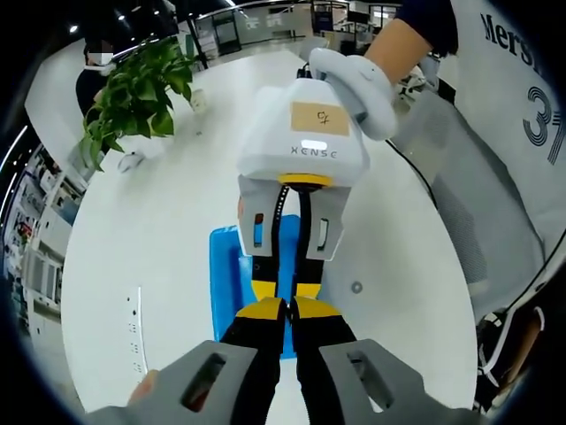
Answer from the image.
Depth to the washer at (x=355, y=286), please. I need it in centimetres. 22.5 cm.
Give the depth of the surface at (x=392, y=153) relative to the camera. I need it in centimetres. The depth is 34.4 cm.
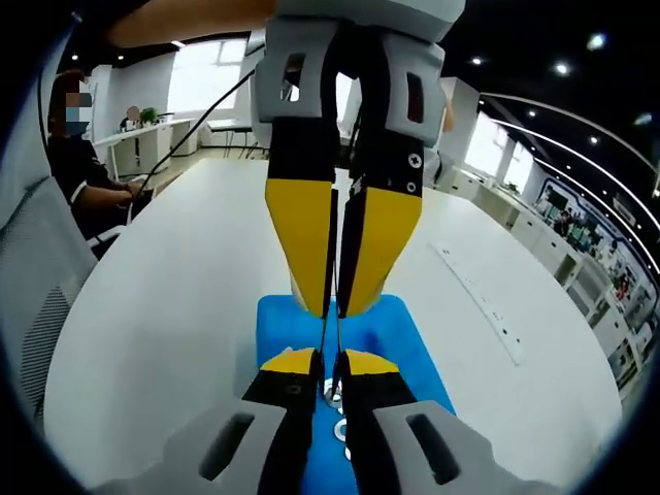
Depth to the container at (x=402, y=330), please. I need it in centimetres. 16.7 cm.
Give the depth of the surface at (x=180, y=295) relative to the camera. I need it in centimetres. The depth is 18.8 cm.
